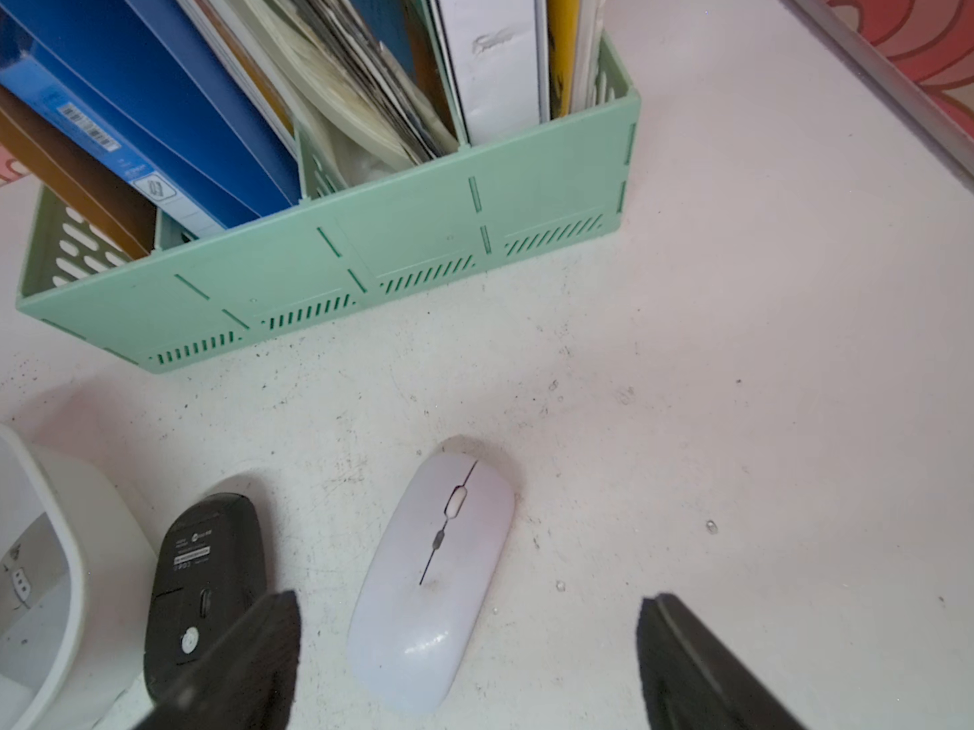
### As seen in the frame, should the white mouse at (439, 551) be carried up or down to reach the mint-green file organizer at (496, 204)?
up

### As pictured, are the gripper fingers to the right or the left of the white mouse?
right

### Does a forward translation of 8cm carry the gripper's fingertips past the point level with the mint-green file organizer at (496, 204)? (Y/N)
N

